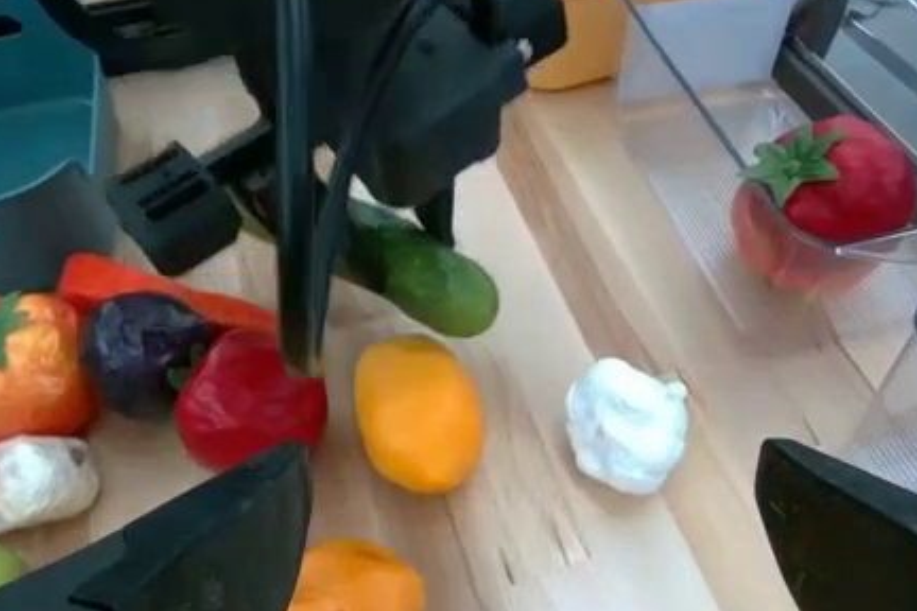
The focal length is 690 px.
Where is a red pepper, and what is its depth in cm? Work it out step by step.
Position in the image: (247, 408)
Edges: (174, 413), (310, 379)
Size in pixels = √((310 - 174)² + (413 - 379)²) = 140 px
Physical size ≈ 5.9 cm
Depth = focal length · physical size / size in pixels = 690 · 5.9 / 140 = 29.1 cm
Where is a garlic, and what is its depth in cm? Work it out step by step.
Position in the image: (625, 408)
Edges: (567, 405), (684, 450)
Size in pixels = √((684 - 567)² + (450 - 405)²) = 125 px
Physical size ≈ 5.5 cm
Depth = focal length · physical size / size in pixels = 690 · 5.5 / 125 = 30.4 cm
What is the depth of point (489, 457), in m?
0.341
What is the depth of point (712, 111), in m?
0.481
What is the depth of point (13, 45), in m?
0.465
